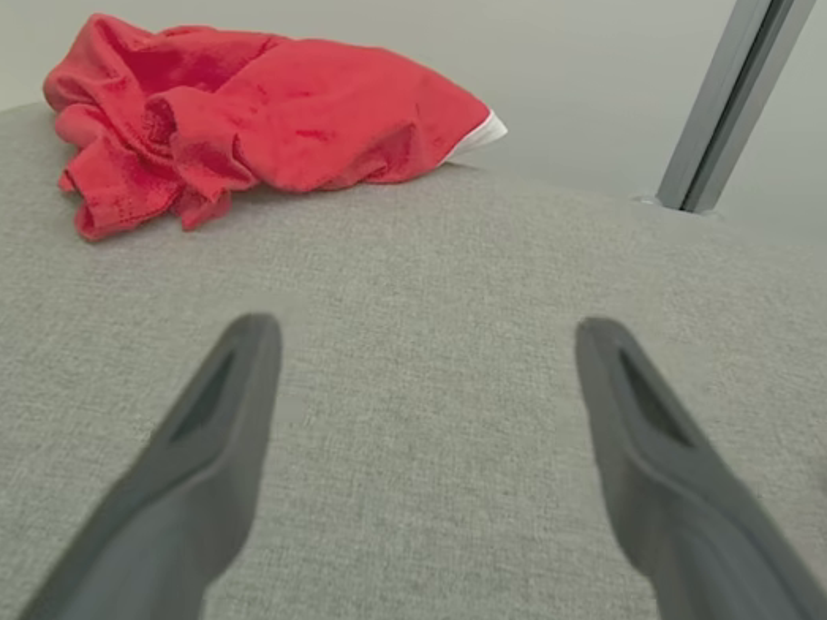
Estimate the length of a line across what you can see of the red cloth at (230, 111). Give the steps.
Real span ~ 22.8 cm
Edge pixels: (58, 130), (459, 88)
Span in the image = sqrt((459 - 58)**2 + (130 - 88)**2) = 403 px
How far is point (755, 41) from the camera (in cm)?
73.0
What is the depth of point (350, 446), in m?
0.267
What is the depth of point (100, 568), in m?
0.067
